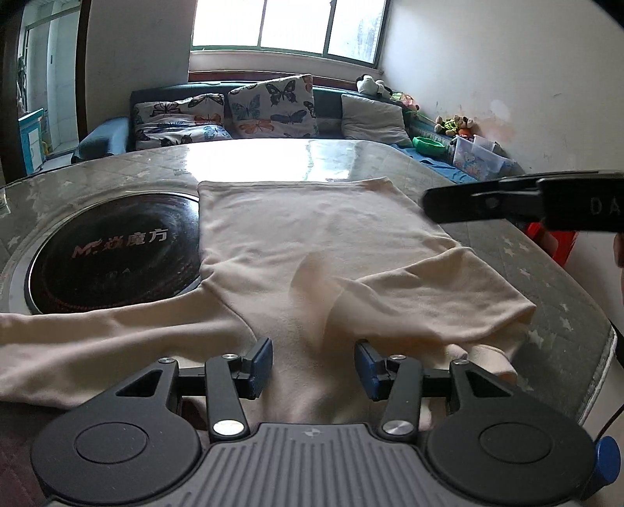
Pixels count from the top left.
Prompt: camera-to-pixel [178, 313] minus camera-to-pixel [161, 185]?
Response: -6.8 inches

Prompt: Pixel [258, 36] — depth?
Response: 80.9 inches

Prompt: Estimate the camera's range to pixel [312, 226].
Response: 12.2 inches

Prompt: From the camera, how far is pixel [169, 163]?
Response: 16.9 inches

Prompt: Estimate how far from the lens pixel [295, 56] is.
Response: 87.4 inches

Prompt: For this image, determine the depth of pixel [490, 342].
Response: 7.8 inches

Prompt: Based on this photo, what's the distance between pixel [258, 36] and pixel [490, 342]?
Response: 120.8 inches

